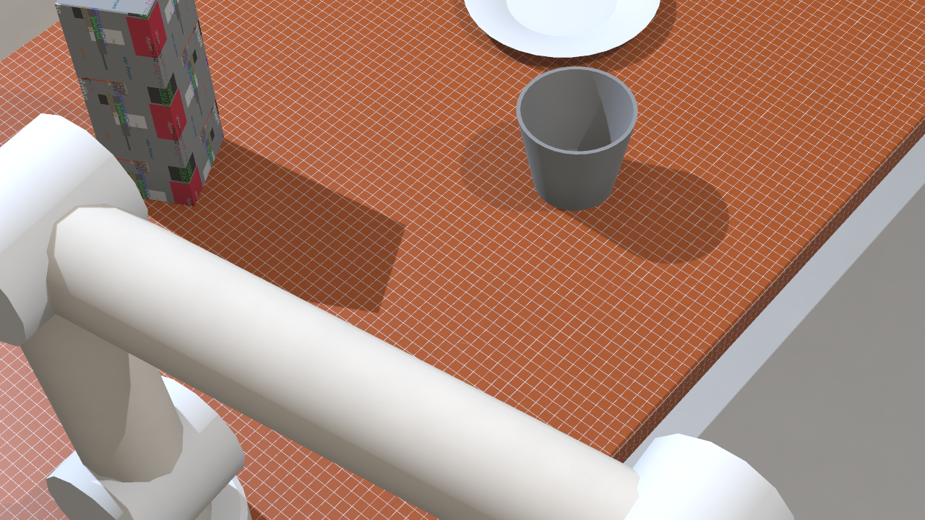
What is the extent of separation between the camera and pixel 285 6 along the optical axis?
133.7 cm

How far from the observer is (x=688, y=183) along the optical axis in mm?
1201

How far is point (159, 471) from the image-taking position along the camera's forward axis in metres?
0.908

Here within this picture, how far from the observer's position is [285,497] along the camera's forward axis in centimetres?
103.9

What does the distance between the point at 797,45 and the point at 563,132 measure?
229 millimetres

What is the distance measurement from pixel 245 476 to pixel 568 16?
49.8 cm

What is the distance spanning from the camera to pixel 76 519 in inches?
37.36

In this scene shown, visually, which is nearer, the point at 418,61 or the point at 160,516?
the point at 160,516

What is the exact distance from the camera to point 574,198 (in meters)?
1.170

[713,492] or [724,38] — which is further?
[724,38]

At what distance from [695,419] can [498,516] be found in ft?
4.185

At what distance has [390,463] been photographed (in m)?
0.716

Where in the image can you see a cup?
[575,125]

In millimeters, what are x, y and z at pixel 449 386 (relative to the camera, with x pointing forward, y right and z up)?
(728, -6, -59)

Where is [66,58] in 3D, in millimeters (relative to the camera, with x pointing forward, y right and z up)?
(1304, -331, 169)

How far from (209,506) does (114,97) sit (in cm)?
31.5

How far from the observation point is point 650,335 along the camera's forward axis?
3.651ft

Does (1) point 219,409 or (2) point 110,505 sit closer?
(2) point 110,505
